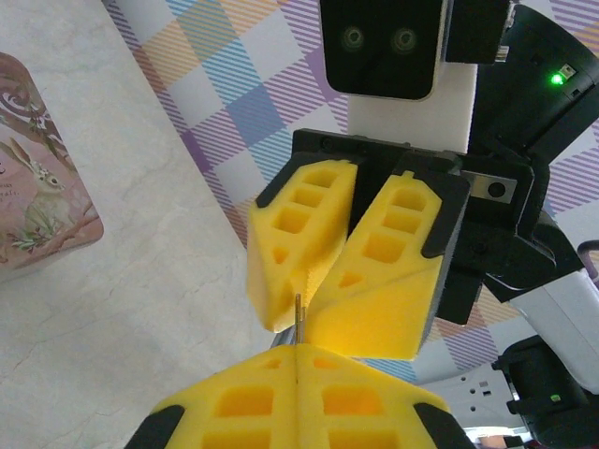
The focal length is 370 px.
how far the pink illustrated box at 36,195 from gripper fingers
11.3 inches

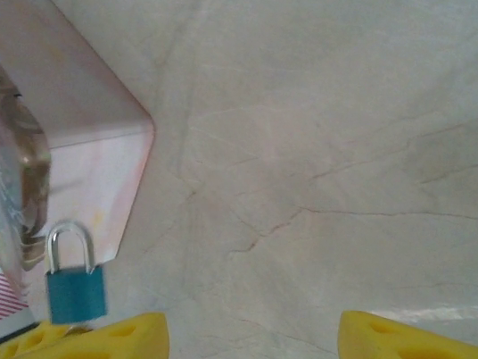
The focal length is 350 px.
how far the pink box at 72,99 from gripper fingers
7.4 inches

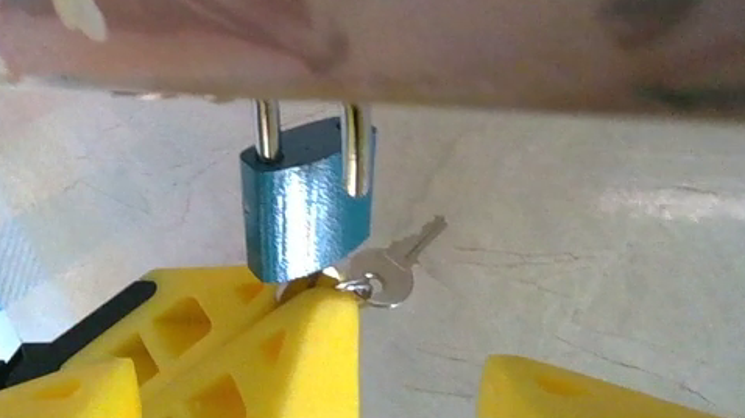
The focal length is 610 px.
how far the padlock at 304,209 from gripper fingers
1.1 inches

